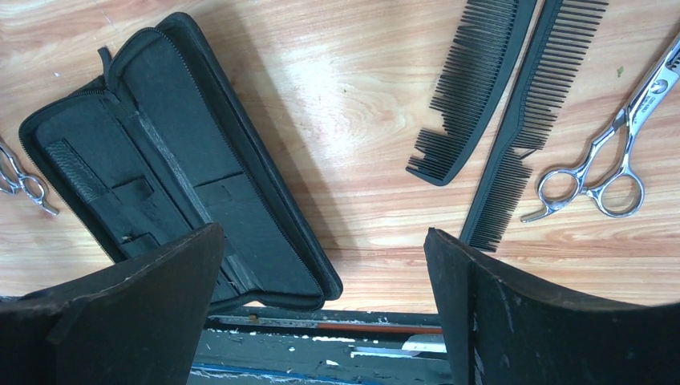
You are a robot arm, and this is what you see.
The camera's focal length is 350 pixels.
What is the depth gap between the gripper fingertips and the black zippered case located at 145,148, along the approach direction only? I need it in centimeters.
11.5 cm
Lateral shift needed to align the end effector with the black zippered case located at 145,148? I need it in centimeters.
14.4 cm left
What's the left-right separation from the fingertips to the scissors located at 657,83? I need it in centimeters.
17.0 cm right
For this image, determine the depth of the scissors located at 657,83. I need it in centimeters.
17.4 cm
